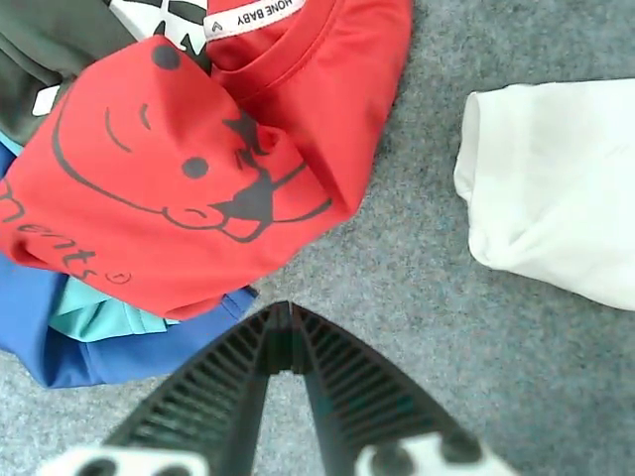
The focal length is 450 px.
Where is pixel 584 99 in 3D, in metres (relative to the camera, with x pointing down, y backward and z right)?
(-0.072, -0.231, 0.139)

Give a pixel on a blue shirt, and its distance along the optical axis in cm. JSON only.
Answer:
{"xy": [60, 347], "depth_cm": 25.3}

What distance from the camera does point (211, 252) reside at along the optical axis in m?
0.213

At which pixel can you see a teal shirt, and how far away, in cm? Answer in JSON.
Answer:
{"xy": [94, 319], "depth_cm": 25.1}

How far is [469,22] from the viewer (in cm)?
24.3

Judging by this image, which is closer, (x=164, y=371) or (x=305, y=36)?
(x=305, y=36)

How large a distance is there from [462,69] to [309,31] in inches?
3.60

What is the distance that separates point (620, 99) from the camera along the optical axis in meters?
0.230

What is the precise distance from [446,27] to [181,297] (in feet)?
0.661

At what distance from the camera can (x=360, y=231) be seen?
0.257 meters

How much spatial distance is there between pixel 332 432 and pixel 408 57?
21.8cm

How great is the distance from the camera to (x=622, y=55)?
236 mm

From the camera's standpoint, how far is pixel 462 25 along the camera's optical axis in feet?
0.798

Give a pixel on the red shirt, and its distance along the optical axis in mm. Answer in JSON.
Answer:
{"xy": [199, 169], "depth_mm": 174}

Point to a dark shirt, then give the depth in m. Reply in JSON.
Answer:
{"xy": [50, 51], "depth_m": 0.197}

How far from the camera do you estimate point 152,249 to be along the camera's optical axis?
206 millimetres

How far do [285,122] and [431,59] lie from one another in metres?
0.091

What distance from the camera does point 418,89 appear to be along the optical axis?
24.8 cm

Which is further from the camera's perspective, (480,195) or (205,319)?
(205,319)

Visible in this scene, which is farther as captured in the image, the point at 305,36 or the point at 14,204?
the point at 305,36

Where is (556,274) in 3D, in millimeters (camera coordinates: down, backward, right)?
(19, -237, 127)
